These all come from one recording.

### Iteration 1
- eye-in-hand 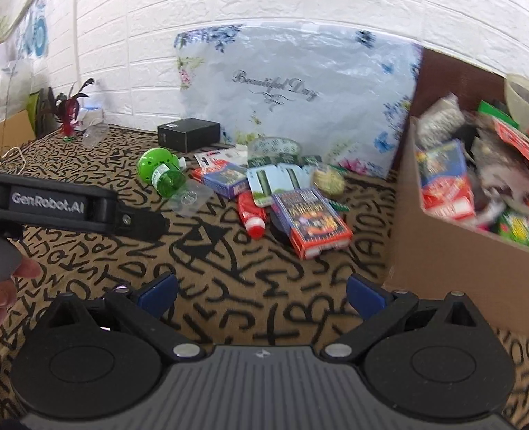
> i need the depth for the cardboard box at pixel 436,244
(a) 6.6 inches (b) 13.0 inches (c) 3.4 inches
a

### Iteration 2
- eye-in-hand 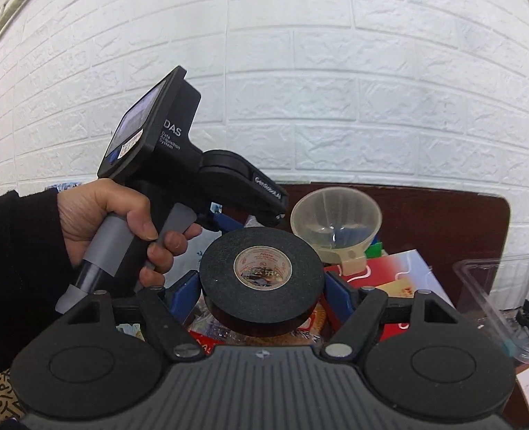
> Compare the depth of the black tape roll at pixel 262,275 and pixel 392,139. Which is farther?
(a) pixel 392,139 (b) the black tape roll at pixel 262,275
a
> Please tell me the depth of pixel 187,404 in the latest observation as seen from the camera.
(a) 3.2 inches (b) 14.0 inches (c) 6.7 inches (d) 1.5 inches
d
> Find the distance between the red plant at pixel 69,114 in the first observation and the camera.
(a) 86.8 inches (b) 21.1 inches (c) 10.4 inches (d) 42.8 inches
b
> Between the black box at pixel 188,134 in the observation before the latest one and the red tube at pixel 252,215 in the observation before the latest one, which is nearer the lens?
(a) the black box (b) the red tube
b
